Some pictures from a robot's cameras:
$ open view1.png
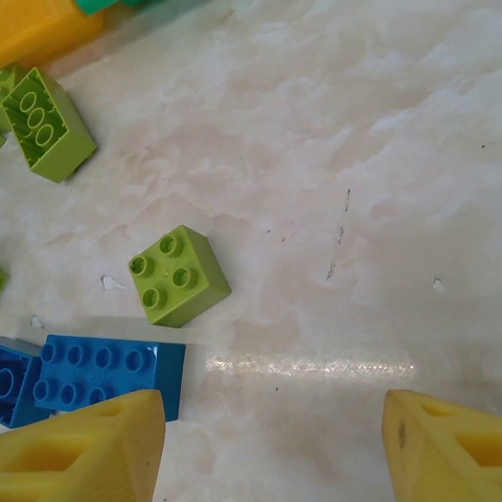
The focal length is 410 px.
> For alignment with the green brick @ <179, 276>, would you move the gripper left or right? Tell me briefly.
For the green brick @ <179, 276>, it's left.
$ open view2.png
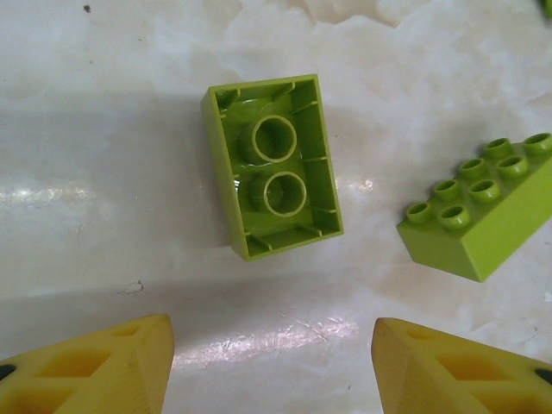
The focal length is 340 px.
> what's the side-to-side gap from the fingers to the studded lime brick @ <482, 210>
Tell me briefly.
71 millimeters right, more or less.
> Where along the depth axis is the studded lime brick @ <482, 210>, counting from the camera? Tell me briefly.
Its depth is about 115 millimeters.
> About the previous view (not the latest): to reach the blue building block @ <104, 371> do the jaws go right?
No.
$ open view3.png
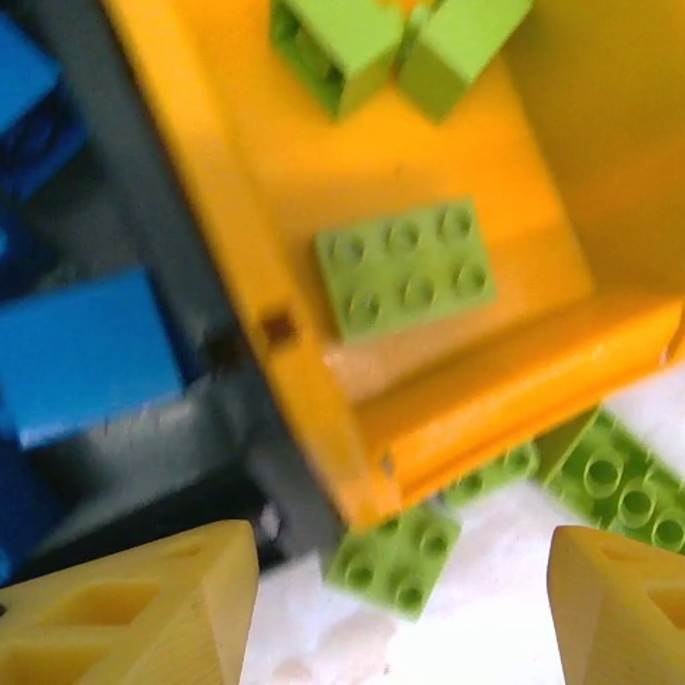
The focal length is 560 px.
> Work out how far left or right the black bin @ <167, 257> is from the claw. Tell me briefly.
Maybe 39 millimeters left.
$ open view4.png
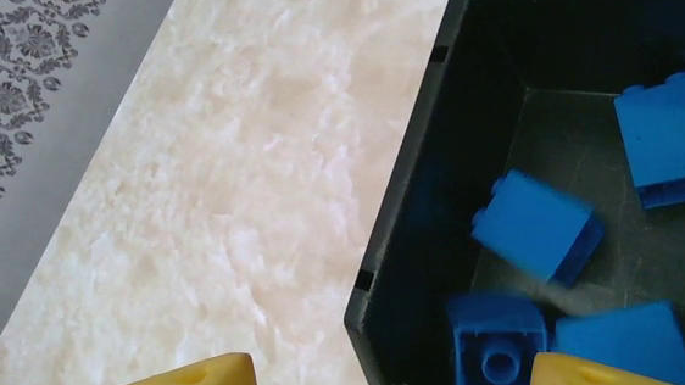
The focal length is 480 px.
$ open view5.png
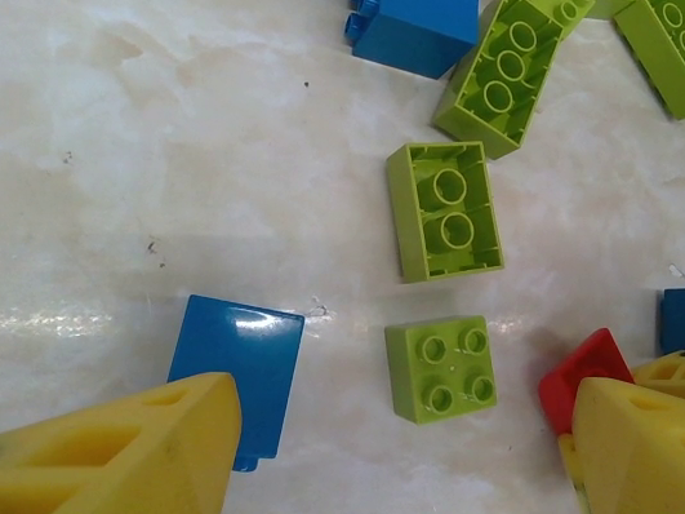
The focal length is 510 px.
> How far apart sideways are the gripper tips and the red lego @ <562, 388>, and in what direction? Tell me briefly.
58 millimeters right, roughly.
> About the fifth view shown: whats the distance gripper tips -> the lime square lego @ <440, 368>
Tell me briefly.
About 80 millimeters from the lime square lego @ <440, 368>.
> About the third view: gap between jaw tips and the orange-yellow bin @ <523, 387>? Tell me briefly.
About 64 millimeters from the orange-yellow bin @ <523, 387>.
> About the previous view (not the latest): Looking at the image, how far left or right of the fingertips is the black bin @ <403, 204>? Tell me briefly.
Just about 4 millimeters right.
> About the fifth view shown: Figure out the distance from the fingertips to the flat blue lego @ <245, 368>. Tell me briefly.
It measures 61 millimeters.
